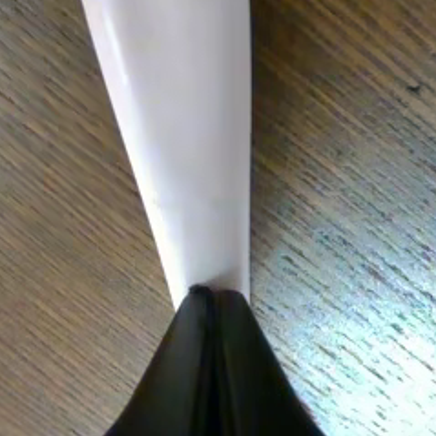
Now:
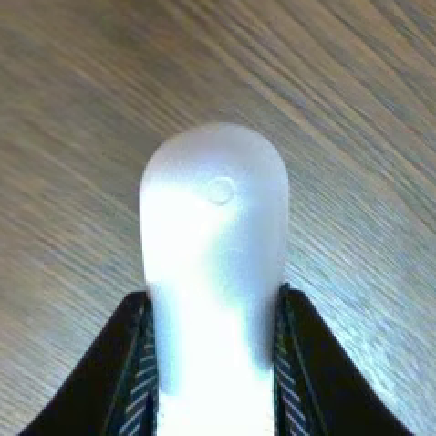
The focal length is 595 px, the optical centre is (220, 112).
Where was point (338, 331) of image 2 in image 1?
out of view
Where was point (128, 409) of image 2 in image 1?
on the gripper
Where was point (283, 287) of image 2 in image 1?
on the gripper
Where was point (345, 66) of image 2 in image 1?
out of view
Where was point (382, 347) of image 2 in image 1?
out of view
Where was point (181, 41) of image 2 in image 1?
out of view
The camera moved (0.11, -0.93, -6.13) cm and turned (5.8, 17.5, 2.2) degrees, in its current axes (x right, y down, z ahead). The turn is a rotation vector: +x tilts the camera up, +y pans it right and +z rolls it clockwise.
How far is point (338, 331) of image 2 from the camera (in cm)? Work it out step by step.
Match in image 1: out of view, so can't triangulate
Depth: about 16.6 cm
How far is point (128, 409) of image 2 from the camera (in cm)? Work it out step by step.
Match in image 1: it moves with the camera, so can't triangulate
Depth: about 7.2 cm
